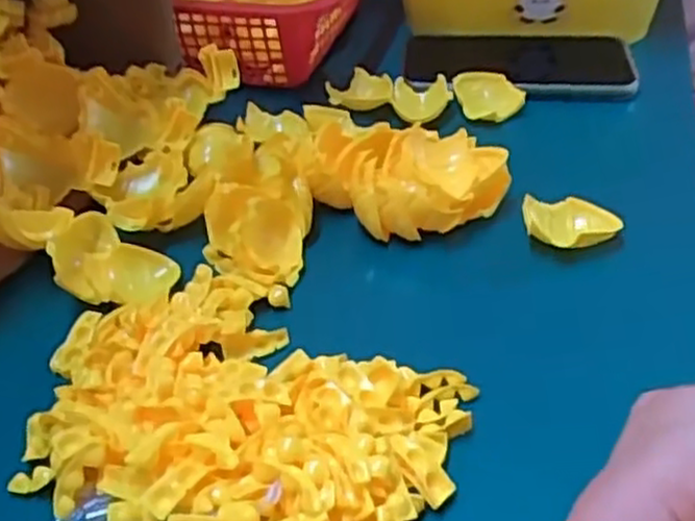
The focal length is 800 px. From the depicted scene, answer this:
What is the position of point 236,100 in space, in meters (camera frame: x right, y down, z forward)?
(-0.067, -0.097, 0.483)

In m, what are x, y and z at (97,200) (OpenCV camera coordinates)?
(-0.132, -0.032, 0.420)

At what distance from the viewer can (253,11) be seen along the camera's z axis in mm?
478

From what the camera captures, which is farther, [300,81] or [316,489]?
[300,81]

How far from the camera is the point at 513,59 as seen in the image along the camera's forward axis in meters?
0.59

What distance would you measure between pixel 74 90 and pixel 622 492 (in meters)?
0.37

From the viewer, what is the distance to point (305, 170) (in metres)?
0.41

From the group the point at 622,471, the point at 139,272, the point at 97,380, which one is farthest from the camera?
the point at 139,272

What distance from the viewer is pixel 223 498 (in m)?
0.26

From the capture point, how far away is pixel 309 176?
1.353ft

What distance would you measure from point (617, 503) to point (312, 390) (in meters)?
0.13

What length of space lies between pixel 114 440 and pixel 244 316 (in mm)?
95

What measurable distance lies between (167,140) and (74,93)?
60 mm

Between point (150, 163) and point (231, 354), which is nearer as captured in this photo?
point (231, 354)

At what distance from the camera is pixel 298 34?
499 millimetres

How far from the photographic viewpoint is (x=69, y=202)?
0.42m

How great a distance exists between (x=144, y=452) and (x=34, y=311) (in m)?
0.17

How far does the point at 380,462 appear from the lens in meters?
0.27

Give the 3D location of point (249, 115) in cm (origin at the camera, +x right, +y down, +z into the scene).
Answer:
(-6.0, -8.9, 49.2)

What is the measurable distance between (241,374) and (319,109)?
220mm

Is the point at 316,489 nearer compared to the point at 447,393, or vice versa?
the point at 316,489

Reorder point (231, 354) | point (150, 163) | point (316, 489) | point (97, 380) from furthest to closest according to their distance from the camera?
point (150, 163) > point (231, 354) > point (97, 380) > point (316, 489)

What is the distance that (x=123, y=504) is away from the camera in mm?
260
